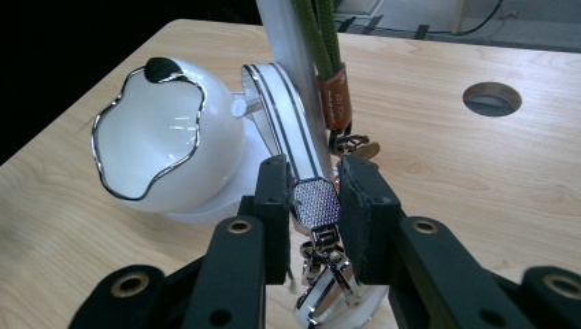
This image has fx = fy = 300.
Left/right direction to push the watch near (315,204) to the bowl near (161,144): left.
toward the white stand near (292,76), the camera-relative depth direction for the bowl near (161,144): closer
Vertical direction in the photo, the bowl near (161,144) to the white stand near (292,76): up.
